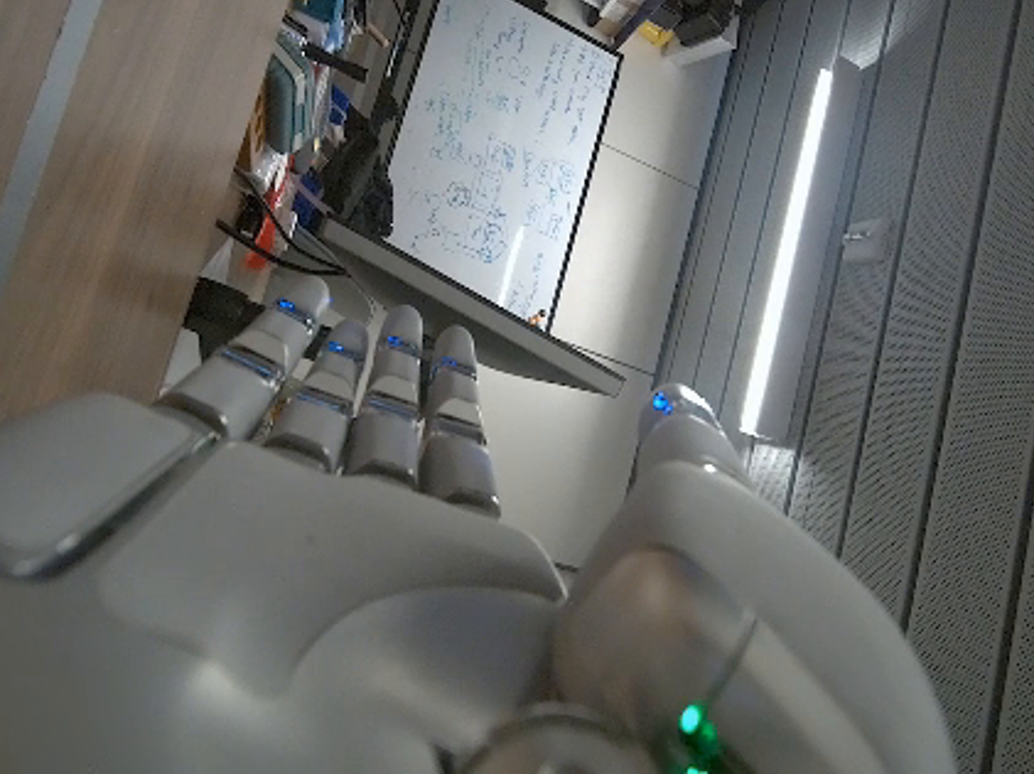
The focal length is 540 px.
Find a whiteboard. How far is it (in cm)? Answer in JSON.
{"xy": [514, 84], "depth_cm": 212.7}
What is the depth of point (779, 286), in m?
1.79
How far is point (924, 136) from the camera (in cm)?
162.6
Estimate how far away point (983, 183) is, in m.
1.44
